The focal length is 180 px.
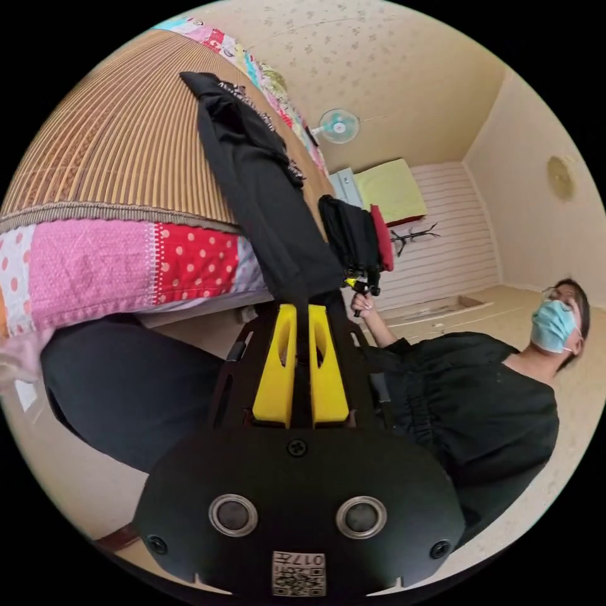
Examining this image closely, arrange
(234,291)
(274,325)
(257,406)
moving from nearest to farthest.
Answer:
(257,406) < (274,325) < (234,291)

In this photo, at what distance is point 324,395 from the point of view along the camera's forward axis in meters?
0.068

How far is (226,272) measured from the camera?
0.226 meters

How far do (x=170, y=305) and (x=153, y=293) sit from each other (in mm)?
45

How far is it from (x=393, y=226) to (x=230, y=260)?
2.803 m

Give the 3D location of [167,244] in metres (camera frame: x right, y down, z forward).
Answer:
(-0.134, -0.062, 0.135)

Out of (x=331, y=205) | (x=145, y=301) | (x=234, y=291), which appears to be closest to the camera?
(x=145, y=301)

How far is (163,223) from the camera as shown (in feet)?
0.424

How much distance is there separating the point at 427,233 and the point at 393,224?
2.039 ft

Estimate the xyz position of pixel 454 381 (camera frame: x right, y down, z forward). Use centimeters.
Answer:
(32.4, 15.8, 29.2)

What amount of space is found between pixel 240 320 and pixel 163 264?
97.7 centimetres

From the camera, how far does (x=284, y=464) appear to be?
0.134 feet

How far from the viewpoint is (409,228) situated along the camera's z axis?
7.745 feet

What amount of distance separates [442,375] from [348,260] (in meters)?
0.641

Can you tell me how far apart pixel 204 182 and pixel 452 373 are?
22.41 inches

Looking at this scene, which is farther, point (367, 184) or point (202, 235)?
point (367, 184)

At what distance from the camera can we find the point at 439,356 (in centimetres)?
37.5

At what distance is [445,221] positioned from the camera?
7.000 ft

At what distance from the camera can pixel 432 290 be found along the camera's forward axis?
251.5cm

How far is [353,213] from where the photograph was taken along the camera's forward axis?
30.41 inches

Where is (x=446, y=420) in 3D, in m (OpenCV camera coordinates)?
(0.281, 0.221, 0.249)

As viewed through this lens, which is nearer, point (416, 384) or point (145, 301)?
point (145, 301)

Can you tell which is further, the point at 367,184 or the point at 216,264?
the point at 367,184
